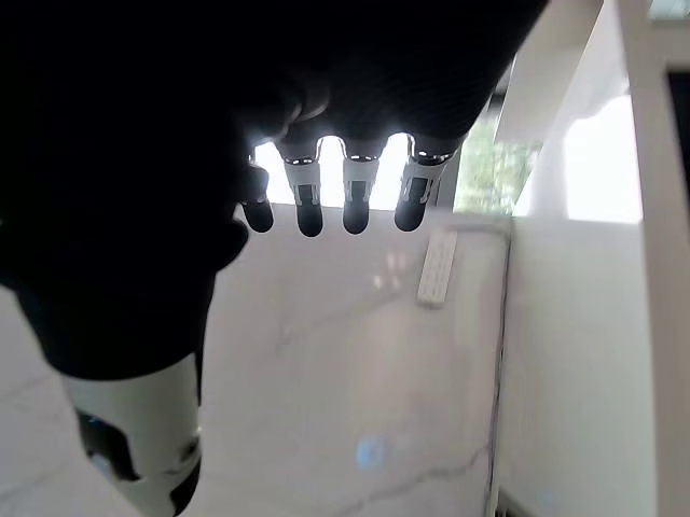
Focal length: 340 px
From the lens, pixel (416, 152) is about 11.3 cm away.
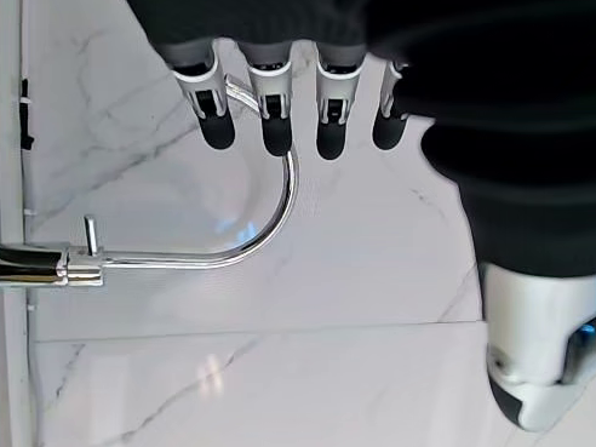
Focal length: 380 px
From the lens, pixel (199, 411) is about 56.2 cm away.
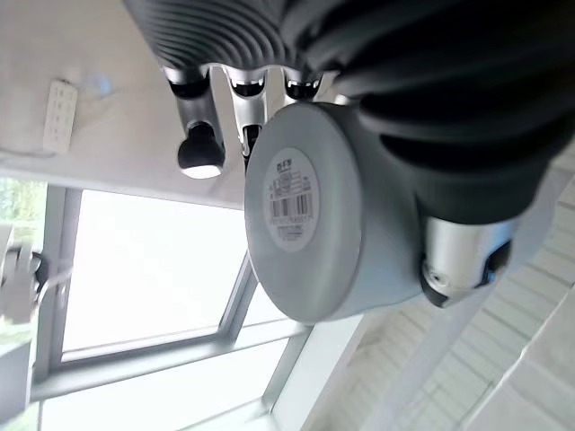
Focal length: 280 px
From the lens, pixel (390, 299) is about 8.9 cm away.
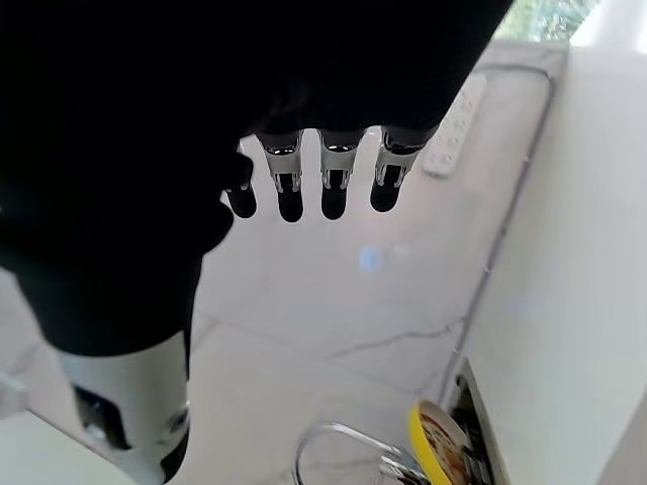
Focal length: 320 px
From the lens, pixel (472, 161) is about 71.0 cm away.
